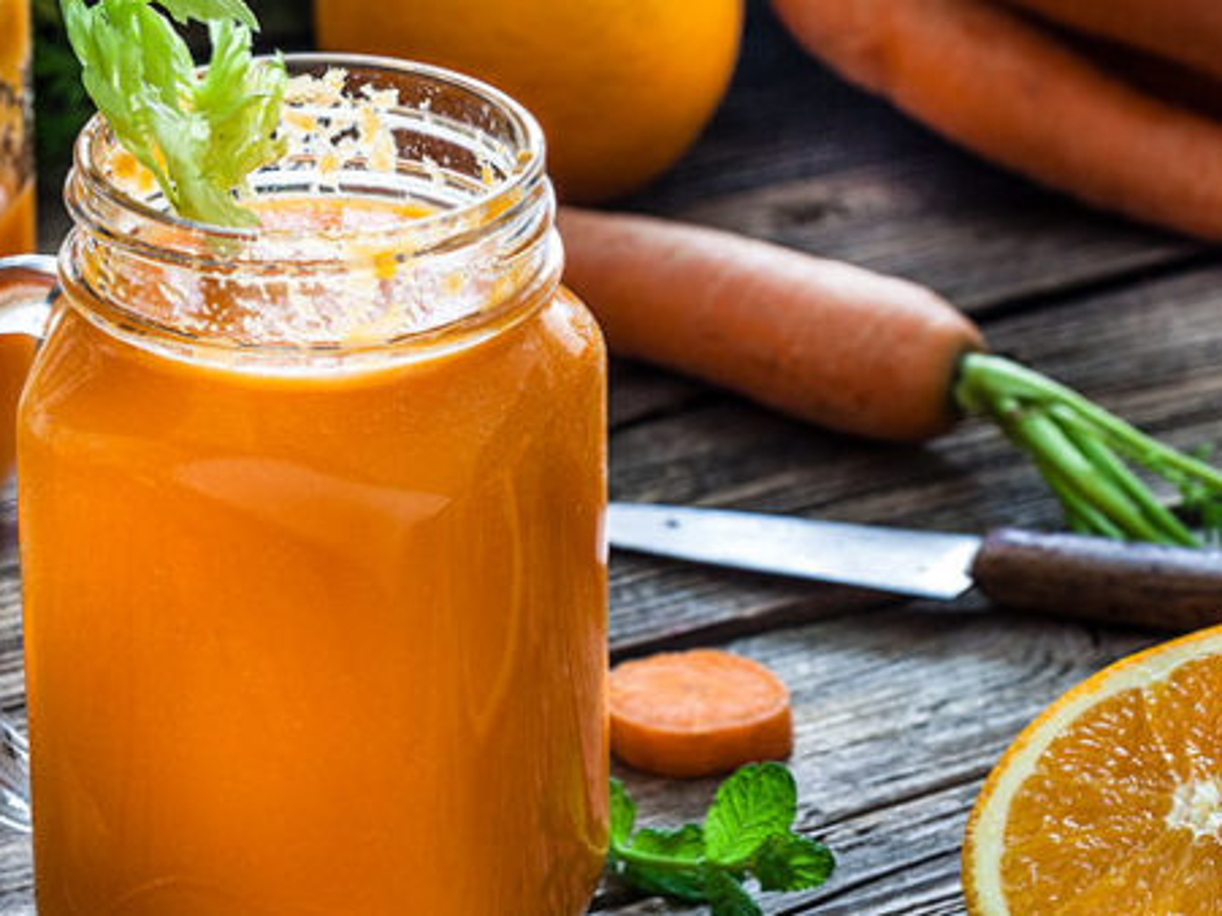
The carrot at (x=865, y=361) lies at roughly 709 millimetres from the camera.
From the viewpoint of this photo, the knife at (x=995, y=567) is 653 millimetres away.
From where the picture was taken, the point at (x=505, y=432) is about 525 millimetres away.
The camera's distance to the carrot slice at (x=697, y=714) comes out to 622 millimetres.
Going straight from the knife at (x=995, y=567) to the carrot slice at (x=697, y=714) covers 66 millimetres.
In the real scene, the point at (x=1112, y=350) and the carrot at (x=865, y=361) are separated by 69 millimetres, point to point.
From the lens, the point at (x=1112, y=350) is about 752 millimetres away.
